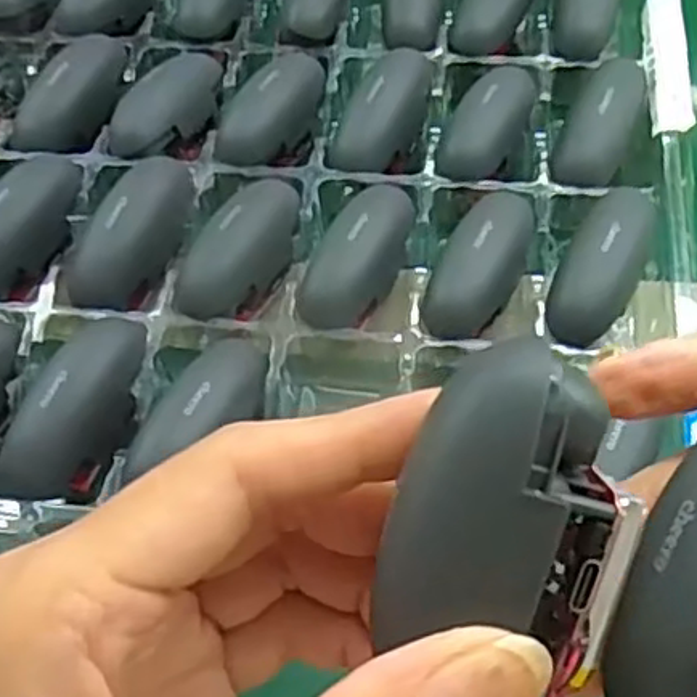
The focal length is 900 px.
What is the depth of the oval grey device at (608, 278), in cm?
30.9
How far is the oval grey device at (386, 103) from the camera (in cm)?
35.5
